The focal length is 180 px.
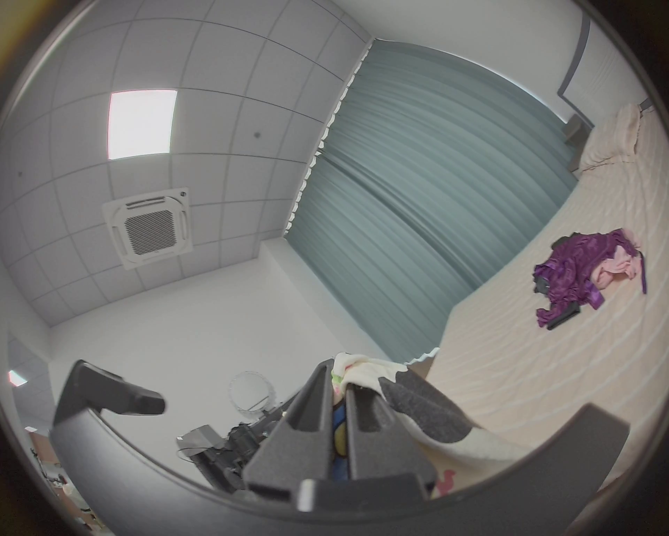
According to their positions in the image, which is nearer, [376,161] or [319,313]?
[376,161]

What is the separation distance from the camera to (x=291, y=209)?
2.881 m

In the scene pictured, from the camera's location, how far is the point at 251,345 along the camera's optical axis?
6.915 feet

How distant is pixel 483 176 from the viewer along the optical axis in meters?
1.174

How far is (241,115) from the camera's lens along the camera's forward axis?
51.87 inches

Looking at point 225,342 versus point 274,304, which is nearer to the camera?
point 225,342

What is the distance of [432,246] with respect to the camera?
1.673 meters

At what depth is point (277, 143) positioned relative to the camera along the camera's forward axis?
1.830 m

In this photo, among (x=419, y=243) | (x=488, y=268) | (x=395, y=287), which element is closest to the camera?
(x=488, y=268)

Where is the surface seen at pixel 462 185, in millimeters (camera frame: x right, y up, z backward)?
(1159, 742, -1318)

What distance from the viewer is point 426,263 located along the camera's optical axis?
5.772 feet

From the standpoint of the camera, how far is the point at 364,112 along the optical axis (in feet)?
5.483

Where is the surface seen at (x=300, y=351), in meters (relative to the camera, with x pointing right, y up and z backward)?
(-0.464, -1.140, -2.336)

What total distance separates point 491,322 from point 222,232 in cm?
292.1

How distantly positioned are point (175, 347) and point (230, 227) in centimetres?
173.1

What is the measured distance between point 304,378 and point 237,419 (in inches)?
37.59

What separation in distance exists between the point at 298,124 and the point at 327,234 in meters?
1.490

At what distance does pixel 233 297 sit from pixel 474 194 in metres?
3.155

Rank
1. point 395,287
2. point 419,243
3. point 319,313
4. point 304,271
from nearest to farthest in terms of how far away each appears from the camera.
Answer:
point 419,243
point 395,287
point 319,313
point 304,271

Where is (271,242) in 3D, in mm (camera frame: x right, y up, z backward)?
(-1084, 456, -3012)

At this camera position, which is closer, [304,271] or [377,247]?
[377,247]

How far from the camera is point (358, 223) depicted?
7.117ft

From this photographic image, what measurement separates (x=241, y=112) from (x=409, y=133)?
167.7 centimetres
